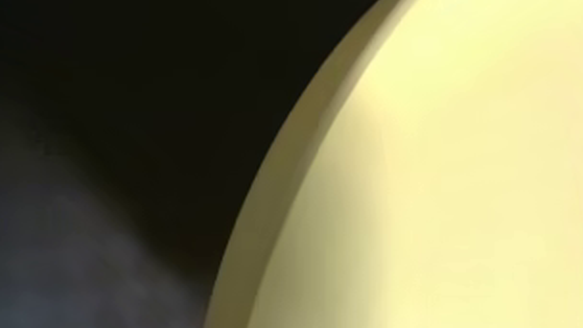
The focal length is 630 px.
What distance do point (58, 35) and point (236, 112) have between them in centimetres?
7.3

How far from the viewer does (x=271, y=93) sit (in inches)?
10.07

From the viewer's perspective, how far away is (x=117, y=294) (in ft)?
0.706

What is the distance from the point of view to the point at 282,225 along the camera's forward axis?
0.087 m

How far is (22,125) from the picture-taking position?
20.2 centimetres

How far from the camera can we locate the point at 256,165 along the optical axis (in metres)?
0.250

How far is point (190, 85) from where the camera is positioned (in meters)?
0.237

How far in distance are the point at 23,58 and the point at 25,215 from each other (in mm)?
53

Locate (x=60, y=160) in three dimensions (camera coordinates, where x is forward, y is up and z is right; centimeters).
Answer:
(20.8, 0.1, -8.0)

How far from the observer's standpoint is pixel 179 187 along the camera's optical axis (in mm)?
231

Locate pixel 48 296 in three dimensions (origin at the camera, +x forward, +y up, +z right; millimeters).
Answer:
(202, -45, -83)

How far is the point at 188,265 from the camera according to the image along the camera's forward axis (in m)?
0.231

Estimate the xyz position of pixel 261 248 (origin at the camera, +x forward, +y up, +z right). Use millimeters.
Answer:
(86, -12, -4)

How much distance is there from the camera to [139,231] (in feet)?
0.726
